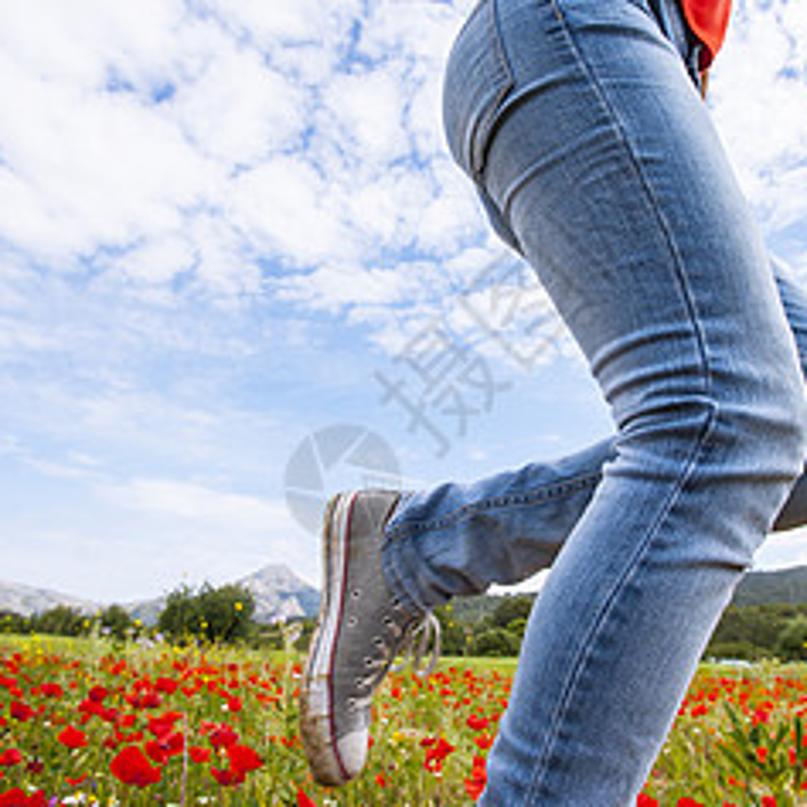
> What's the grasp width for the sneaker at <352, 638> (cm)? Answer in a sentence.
A gripper closing on the sneaker at <352, 638> needs an opening of about 10.4 cm.
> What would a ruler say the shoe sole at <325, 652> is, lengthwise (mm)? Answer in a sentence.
The actual length of the shoe sole at <325, 652> is close to 253 mm.
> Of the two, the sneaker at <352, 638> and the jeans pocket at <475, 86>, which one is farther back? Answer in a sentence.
Of the two, the sneaker at <352, 638> and the jeans pocket at <475, 86>, the farther is the sneaker.
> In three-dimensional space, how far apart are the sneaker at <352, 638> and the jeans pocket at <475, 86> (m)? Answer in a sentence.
The sneaker at <352, 638> and the jeans pocket at <475, 86> sit about 0.485 m from each other.
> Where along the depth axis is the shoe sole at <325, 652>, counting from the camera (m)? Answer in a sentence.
The depth of the shoe sole at <325, 652> is 0.810 m.
